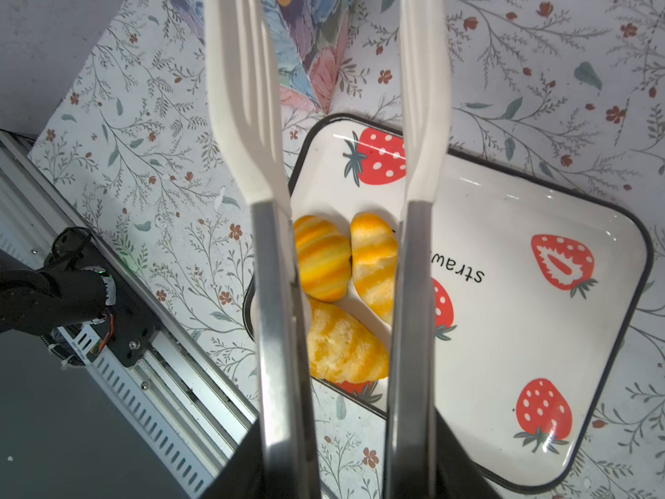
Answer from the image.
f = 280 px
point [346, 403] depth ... 31.2 centimetres
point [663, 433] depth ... 23.7 centimetres
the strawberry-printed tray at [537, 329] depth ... 26.3 centimetres
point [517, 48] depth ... 28.0 centimetres
